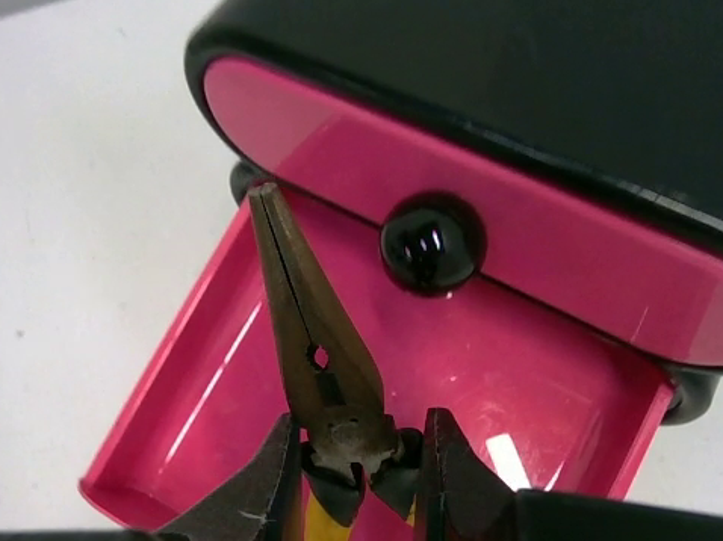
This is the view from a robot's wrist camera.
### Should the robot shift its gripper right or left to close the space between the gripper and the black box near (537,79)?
right

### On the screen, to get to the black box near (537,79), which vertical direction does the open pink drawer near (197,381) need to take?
up

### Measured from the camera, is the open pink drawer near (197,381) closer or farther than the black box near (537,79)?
farther

